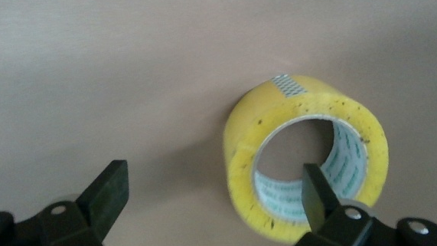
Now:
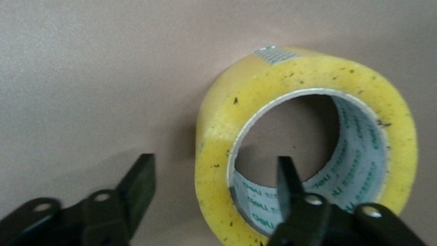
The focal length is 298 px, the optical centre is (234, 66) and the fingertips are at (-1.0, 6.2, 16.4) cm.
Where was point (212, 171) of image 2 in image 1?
[240, 171]
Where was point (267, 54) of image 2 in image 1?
[281, 85]
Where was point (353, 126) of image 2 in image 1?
[343, 139]
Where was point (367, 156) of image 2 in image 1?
[352, 162]
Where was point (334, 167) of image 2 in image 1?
[327, 168]
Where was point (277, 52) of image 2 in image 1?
[289, 83]
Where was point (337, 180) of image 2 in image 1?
[330, 178]
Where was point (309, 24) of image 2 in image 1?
[314, 58]
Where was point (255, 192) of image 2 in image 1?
[266, 185]
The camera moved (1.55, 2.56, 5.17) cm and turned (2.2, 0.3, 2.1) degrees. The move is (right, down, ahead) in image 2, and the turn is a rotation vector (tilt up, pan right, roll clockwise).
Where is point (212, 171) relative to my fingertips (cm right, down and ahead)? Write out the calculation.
Match in image 1: (240, 171)
Lens distortion: small
Without the rotation = (240, 171) rotated by (-2.2, -0.3, -2.1) degrees = (243, 184)
Shift in x = 243 - 212 = 31 px
Pixels from centre = 243 - 234 = 9 px
Depth = (focal length × move right - pixels from centre × move ahead) / shift = (298 × 1.55 - 9 × 5.17) / 31 = (461.9 - 46.53) / 31 = 415.37 / 31 = 13.4 cm
Right of the camera = (x - centre x) × depth / focal length = (212 - 234) × 13.4 / 298 = -1.0 cm
Down from the camera = (y - centre y) × depth / focal length = (171 - 66) × 13.4 / 298 = 4.7 cm
Offset = (right, down, depth) - fingertips = (-1.0, 4.7, 13.4) - (-1.0, 6.2, 16.4) = (0.0, -1.5, -3.0) cm
Would closing now pinch that exact spot? maybe
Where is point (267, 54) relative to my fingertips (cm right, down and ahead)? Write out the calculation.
Match in image 1: (281, 85)
Lens distortion: small
Without the rotation = (281, 85) rotated by (-2.2, -0.3, -2.1) degrees = (280, 95)
Shift in y = 95 - 54 = 41 px
Pixels from centre = 95 - 66 = 29 px
Depth = (focal length × move down - pixels from centre × move ahead) / shift = (298 × 2.56 - 29 × 5.17) / 41 = (762.88 - 149.93) / 41 = 612.95 / 41 = 15.0 cm
Right of the camera = (x - centre x) × depth / focal length = (267 - 234) × 15.0 / 298 = 1.7 cm
Down from the camera = (y - centre y) × depth / focal length = (54 - 66) × 15.0 / 298 = -0.6 cm
Offset = (right, down, depth) - fingertips = (1.7, -0.6, 15.0) - (-1.0, 6.2, 16.4) = (2.7, -6.8, -1.4) cm
Would closing now pinch that exact spot? no
